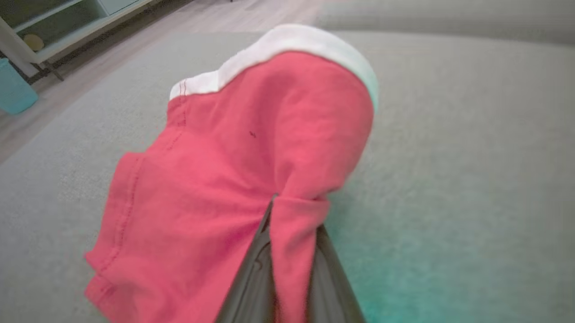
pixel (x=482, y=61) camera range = 204 mm
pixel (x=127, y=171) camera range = 130 mm
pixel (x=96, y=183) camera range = 208 mm
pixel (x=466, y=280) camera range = 104 mm
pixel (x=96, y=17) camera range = 1506 mm
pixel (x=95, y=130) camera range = 270 mm
